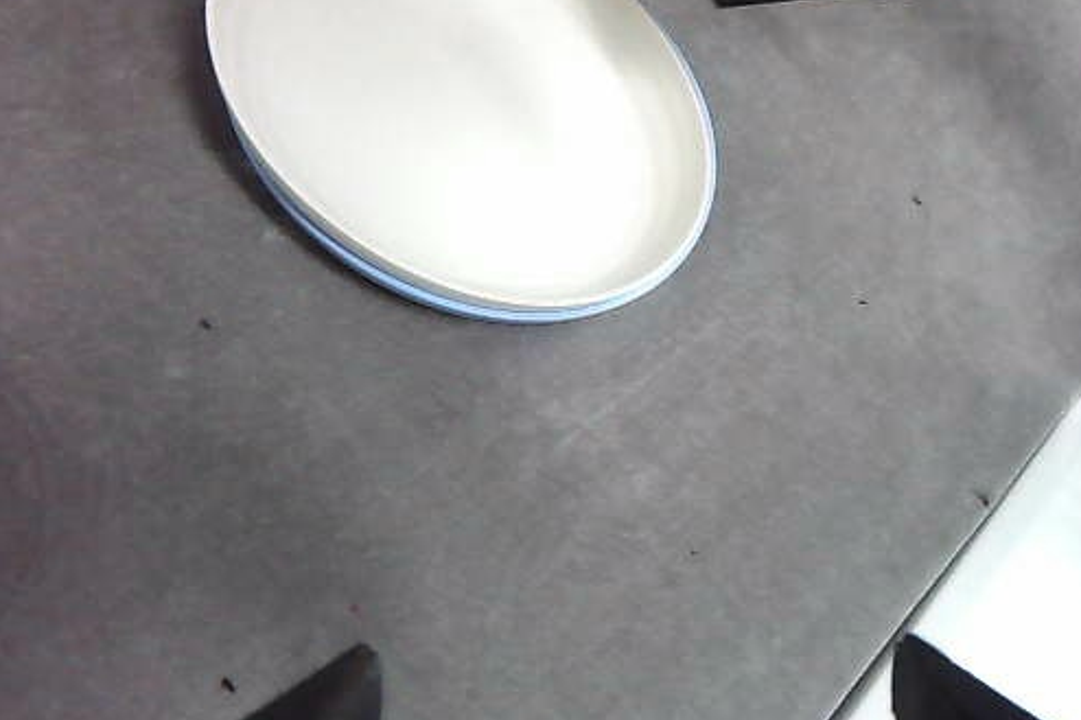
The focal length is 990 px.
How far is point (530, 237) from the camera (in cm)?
40.4
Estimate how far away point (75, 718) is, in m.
0.28
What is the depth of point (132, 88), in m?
0.36
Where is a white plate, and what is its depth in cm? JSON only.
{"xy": [440, 77], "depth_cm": 41.9}
